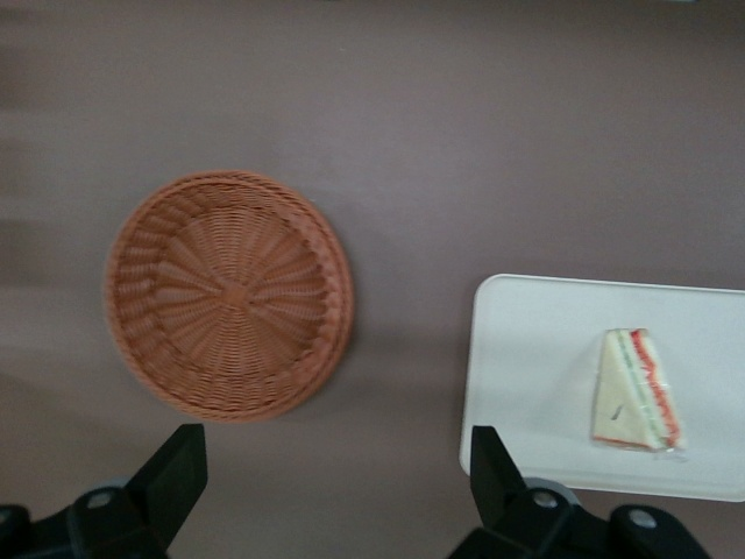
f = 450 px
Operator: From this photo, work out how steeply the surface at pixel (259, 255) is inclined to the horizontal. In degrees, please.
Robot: 1
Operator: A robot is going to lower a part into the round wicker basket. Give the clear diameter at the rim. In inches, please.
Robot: 10.9
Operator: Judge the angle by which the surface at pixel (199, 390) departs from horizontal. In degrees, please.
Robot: 49
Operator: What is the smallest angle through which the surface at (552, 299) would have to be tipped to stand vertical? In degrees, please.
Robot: 90
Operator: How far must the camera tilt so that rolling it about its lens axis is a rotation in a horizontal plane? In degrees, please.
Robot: 6
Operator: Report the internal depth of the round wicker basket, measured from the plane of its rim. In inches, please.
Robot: 1.8
